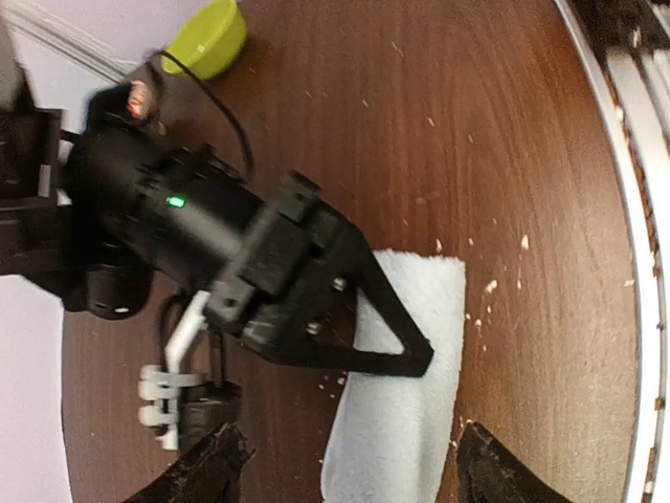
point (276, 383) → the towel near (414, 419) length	11 cm
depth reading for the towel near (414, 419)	17 cm
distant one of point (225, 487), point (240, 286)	point (240, 286)
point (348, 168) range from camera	25 cm
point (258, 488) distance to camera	24 cm
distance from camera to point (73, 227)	15 cm
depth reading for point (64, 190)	13 cm
